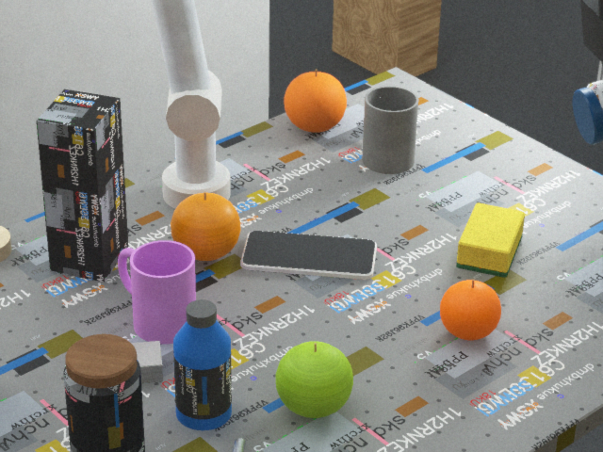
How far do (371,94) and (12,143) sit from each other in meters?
0.561

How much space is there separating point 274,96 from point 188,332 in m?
2.042

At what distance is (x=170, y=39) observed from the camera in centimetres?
176.0

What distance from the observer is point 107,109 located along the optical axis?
1.677 meters

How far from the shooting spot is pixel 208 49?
2.367 meters

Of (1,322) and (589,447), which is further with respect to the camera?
(589,447)

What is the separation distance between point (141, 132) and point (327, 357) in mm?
906

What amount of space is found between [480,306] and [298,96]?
491 mm

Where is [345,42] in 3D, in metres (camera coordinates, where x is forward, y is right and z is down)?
(3.635, 0.105, -0.440)

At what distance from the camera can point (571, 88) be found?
139.98 inches

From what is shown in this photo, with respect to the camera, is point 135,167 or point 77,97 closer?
point 77,97

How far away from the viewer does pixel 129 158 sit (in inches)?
92.77

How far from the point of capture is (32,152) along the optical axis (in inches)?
87.40

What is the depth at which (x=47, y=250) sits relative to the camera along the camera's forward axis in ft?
5.927

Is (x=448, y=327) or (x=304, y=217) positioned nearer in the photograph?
(x=448, y=327)

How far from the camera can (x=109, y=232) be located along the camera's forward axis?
5.716ft

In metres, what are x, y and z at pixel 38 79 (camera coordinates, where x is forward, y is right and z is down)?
(2.168, -0.377, -0.210)

